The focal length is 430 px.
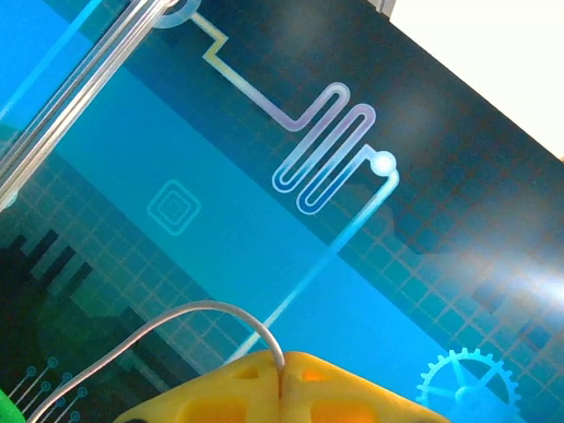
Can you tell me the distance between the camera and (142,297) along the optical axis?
0.71 metres

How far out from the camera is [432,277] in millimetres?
665

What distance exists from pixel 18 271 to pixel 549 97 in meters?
2.81

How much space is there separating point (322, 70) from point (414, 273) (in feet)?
1.17

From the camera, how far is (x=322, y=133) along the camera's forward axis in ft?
2.26

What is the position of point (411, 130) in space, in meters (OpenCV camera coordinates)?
(0.203, -0.127, 0.674)

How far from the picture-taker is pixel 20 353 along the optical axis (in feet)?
2.38

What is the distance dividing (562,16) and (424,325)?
6.883 ft

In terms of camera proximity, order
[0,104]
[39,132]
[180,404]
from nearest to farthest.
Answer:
1. [180,404]
2. [0,104]
3. [39,132]

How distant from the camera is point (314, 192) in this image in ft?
2.25

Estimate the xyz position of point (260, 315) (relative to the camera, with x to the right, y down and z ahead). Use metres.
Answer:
(-0.035, 0.169, 0.690)

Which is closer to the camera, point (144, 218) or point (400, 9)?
point (144, 218)

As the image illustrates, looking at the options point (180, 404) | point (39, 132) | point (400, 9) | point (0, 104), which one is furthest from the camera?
point (400, 9)

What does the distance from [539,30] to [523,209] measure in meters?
2.03

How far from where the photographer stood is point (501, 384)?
2.132 ft

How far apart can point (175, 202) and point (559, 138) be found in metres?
2.86

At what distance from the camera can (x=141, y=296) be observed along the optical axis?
0.71 metres

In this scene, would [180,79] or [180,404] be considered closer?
[180,404]

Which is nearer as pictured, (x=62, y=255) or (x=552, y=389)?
(x=552, y=389)

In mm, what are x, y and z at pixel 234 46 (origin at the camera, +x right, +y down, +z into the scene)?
(-79, -273, 708)

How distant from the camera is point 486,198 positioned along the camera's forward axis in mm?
659

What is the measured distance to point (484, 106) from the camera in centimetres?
66.4

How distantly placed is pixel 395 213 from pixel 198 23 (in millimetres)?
453
